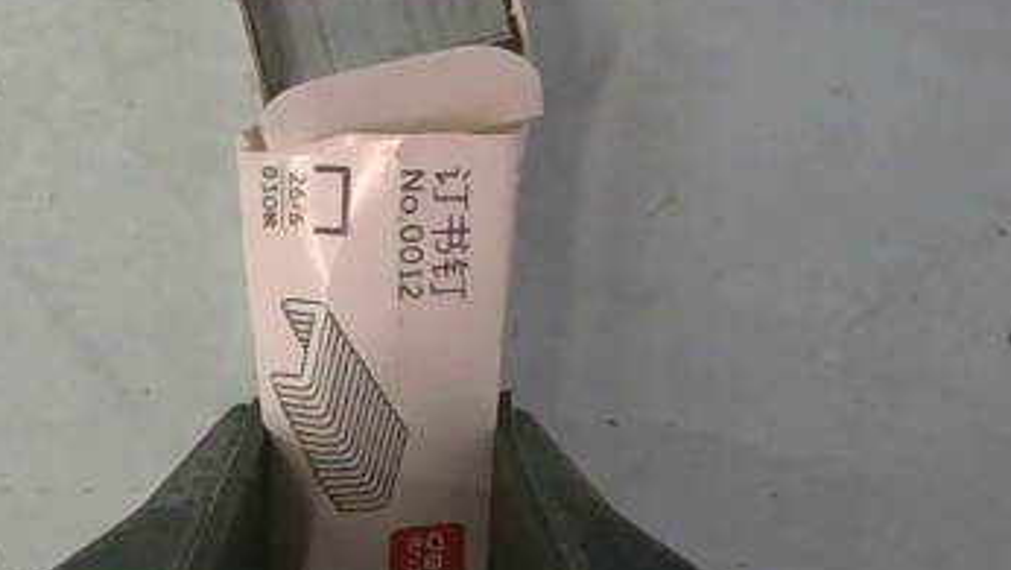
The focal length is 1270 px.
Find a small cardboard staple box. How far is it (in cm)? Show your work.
Pixel: (384, 147)
Opposite edges: (255, 346), (501, 346)
Apparent size = 501 - 255 = 246 px
True size ~ 2.5 cm
Depth = focal length * true size / apparent size = 1270 * 2.5 / 246 = 12.9 cm
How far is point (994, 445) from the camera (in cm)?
15.7
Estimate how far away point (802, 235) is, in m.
0.149
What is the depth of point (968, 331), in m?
0.153
